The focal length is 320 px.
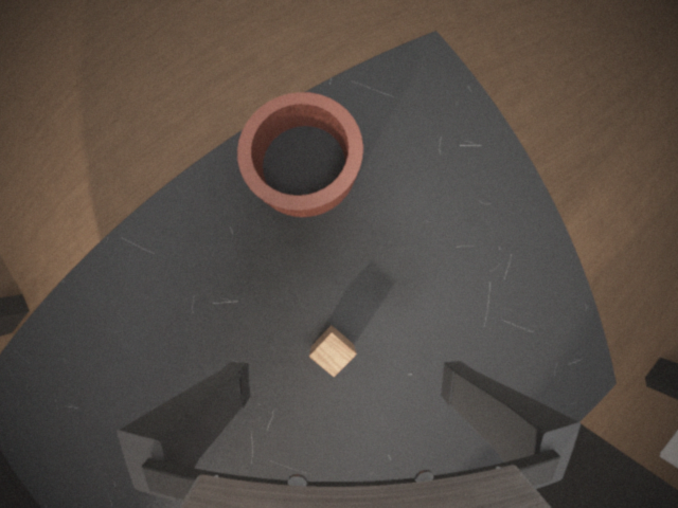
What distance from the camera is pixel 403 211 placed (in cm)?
28.5

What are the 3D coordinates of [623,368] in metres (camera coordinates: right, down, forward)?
(1.334, 0.534, 1.006)

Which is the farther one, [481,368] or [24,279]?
[24,279]

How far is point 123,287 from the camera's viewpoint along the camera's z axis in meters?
0.276

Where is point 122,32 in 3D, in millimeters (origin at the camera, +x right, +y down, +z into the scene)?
(-926, -960, 914)

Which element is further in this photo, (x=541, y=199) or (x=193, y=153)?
(x=193, y=153)

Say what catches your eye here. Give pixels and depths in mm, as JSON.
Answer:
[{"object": "cube", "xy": [333, 350], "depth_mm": 257}]

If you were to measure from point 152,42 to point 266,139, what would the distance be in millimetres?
1199

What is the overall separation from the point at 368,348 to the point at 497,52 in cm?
125.9

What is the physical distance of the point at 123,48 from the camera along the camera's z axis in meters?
0.916

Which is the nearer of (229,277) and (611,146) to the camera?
(229,277)

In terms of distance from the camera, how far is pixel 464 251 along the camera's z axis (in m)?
0.288

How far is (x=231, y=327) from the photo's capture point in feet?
0.922

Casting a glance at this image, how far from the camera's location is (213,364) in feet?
0.921

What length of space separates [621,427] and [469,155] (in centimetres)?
181.2

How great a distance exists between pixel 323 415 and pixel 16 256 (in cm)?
156.1

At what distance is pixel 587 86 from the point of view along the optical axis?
38.83 inches

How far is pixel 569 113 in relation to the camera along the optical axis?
0.982 metres
